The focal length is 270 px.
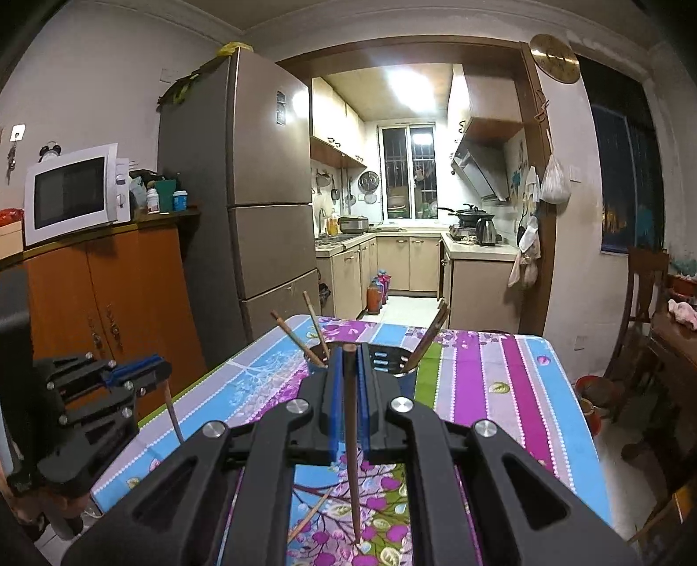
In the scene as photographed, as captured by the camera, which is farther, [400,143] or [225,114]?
[400,143]

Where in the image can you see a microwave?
(71, 193)

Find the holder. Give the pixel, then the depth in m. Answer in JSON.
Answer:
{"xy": [384, 358], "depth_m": 0.379}

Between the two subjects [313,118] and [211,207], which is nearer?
[211,207]

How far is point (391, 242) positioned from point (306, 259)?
1.98 metres

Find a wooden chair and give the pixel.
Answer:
(643, 305)

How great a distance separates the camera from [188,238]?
3.372 feet

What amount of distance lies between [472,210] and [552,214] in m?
1.06

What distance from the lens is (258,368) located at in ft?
1.88

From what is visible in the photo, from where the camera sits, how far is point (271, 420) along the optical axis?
70 millimetres

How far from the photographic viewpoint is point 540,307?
1291 millimetres

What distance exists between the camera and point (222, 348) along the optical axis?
3.624 ft

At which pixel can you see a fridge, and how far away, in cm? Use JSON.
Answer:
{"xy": [256, 209], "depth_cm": 98.6}

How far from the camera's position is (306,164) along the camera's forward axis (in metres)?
1.29

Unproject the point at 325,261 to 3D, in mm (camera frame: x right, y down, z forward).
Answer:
(-158, -151, 1888)

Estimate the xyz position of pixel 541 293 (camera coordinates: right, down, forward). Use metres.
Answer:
(1.102, 0.054, 1.254)

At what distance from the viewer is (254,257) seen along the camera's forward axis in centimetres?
100.4

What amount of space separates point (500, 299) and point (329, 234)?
77.68 inches

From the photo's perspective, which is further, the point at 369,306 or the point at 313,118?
the point at 369,306

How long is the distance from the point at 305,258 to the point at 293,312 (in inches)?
11.07

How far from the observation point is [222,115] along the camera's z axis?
0.82m

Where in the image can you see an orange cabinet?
(111, 305)
